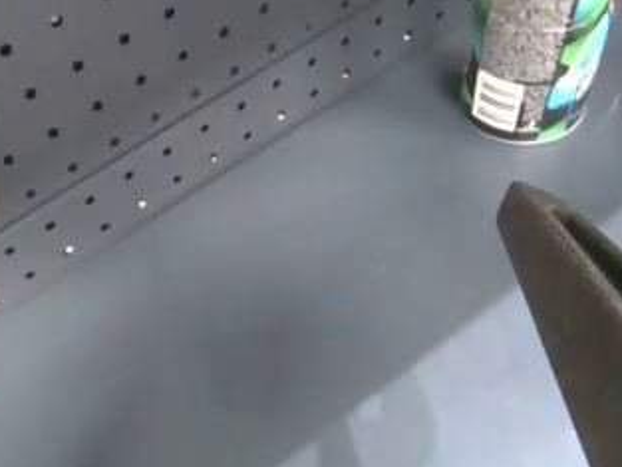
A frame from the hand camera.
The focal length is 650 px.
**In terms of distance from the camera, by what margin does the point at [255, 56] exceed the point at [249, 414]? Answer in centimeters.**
5.0

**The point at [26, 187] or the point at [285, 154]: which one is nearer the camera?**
point at [26, 187]

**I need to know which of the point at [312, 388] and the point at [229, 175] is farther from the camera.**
point at [229, 175]

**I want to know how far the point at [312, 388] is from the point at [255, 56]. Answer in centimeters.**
17.5

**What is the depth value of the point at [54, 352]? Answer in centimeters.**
32.4

